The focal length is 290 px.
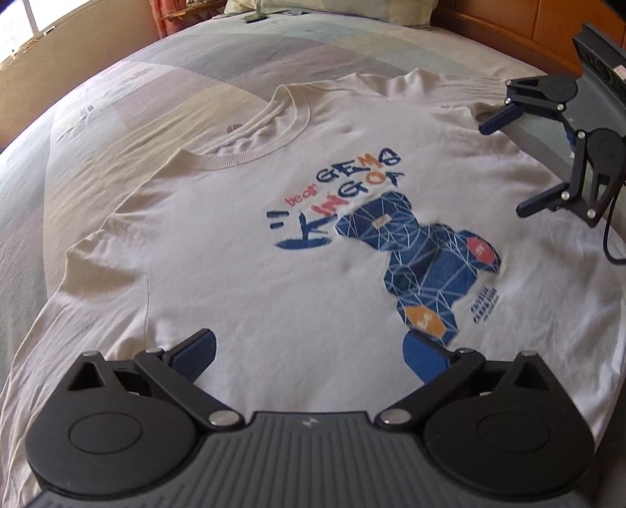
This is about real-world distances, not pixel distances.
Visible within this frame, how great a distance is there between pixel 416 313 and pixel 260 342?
0.338 feet

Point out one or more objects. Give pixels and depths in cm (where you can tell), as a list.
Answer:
- pastel patchwork bedspread (117, 117): 39.8 cm
- white T-shirt (243, 273): 20.8 cm
- wooden headboard (508, 23)

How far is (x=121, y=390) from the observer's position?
0.204 feet

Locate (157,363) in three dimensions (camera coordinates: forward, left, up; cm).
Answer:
(8.1, 4.9, -3.2)

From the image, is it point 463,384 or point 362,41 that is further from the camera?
point 362,41

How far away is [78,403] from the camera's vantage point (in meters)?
0.050

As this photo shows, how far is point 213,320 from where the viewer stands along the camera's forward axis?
189mm

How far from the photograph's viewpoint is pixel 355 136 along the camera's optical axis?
28.4 cm

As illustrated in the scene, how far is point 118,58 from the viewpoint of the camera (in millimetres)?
1353

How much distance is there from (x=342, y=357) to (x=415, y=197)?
14.7 cm

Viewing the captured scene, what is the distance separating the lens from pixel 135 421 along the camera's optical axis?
0.171 feet

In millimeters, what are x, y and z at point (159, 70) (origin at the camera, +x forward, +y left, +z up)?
(525, 366, 473)

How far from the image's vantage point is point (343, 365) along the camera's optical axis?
0.169 m

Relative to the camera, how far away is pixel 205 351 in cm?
12.4

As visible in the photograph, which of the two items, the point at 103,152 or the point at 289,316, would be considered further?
the point at 103,152

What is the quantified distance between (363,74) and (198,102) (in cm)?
24.7

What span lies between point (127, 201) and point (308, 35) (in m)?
0.564

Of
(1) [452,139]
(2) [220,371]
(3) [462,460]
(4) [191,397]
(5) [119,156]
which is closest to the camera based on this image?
(3) [462,460]
